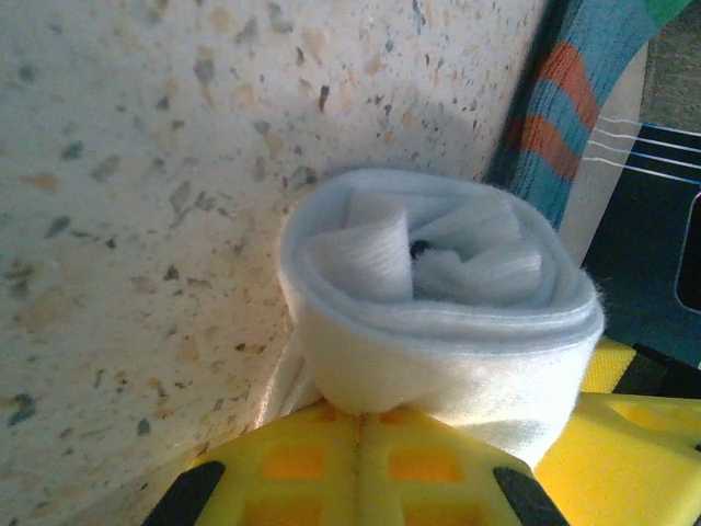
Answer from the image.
**Question:** Figure out the distance from the fingertips to the partly white fabric sock at (475, 333). Measure in centimetres. Answer in JSON.
**Answer:** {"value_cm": 3.9}

